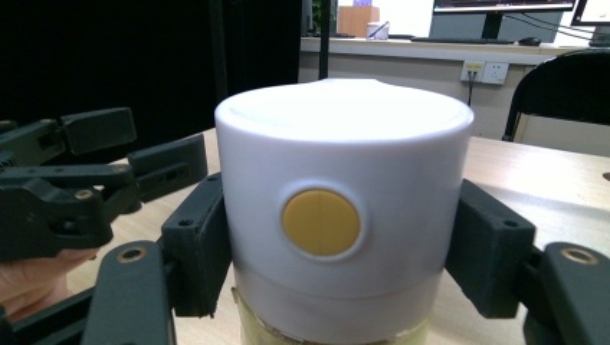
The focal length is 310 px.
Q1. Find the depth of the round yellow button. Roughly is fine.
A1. About 0.06 m from the camera.

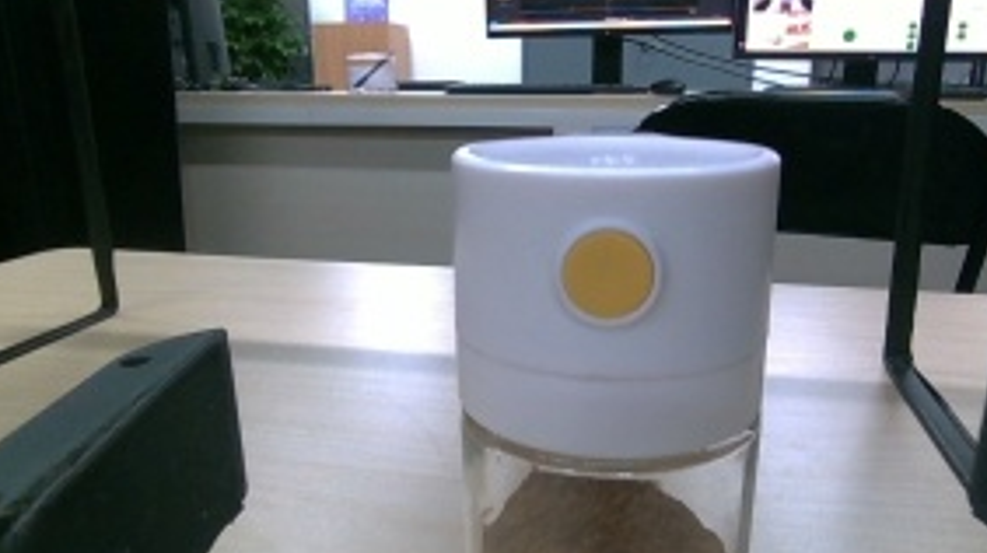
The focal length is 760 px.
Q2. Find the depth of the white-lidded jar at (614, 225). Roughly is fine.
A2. About 0.12 m from the camera.

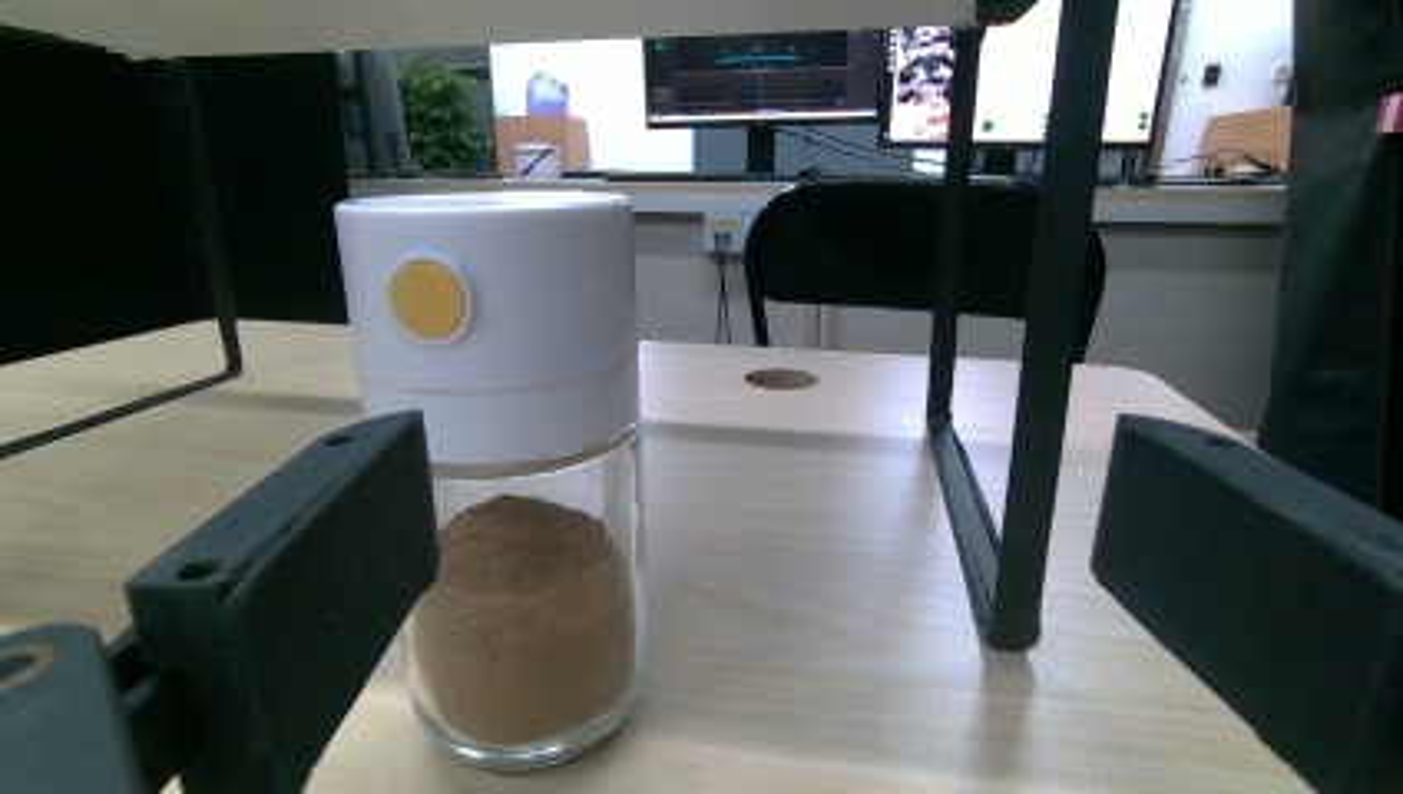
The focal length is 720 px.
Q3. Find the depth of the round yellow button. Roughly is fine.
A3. About 0.13 m from the camera.

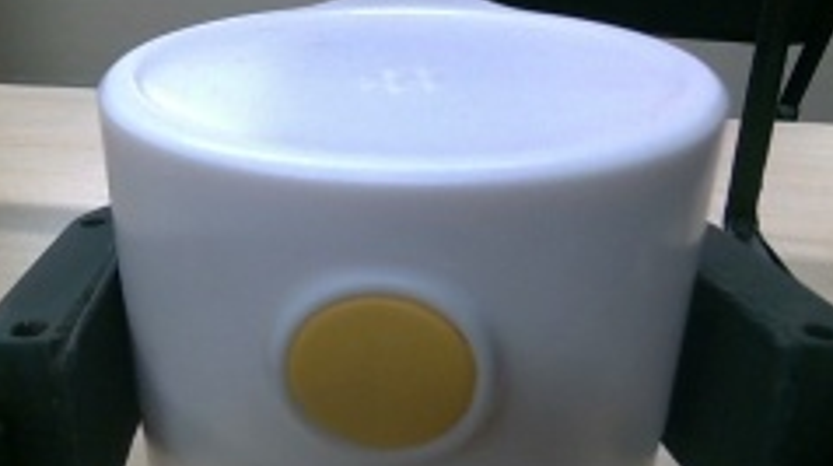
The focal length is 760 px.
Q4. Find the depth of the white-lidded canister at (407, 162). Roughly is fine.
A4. About 0.06 m from the camera.

